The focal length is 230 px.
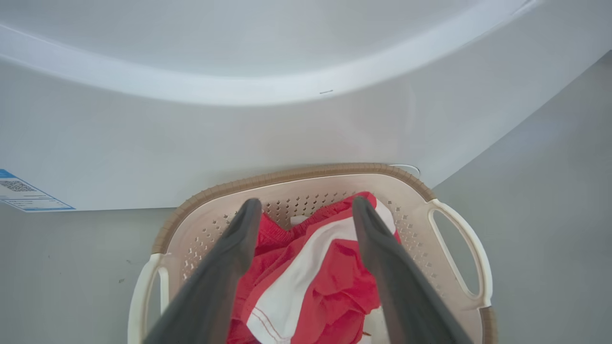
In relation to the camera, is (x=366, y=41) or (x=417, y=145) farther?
(x=417, y=145)

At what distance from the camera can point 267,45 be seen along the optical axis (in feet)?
0.525

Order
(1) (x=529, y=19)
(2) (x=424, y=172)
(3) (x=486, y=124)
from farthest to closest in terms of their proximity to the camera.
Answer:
(2) (x=424, y=172), (3) (x=486, y=124), (1) (x=529, y=19)

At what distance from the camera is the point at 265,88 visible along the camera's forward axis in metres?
0.185

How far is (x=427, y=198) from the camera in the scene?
28.4 centimetres

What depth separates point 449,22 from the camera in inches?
5.79

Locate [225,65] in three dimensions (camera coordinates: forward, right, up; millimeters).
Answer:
(167, -58, 85)

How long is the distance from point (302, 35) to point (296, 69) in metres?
0.023

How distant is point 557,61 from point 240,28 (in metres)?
0.218

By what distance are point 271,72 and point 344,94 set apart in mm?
59

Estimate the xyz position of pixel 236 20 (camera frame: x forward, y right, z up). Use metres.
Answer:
(0.147, -0.044, 0.104)

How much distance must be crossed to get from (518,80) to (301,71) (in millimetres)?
162

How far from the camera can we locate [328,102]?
19.3 centimetres

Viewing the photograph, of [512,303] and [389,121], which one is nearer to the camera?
[389,121]

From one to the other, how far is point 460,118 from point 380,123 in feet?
0.227

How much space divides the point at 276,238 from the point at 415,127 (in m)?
0.189

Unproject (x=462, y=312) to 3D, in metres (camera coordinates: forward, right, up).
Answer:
(0.242, 0.167, -0.139)

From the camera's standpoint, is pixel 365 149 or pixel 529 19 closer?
pixel 529 19

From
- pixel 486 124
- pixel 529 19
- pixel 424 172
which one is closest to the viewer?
pixel 529 19

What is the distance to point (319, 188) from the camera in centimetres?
29.2

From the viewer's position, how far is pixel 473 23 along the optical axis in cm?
14.5

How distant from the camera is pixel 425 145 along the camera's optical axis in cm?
24.4

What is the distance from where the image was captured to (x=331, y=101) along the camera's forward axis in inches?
7.56
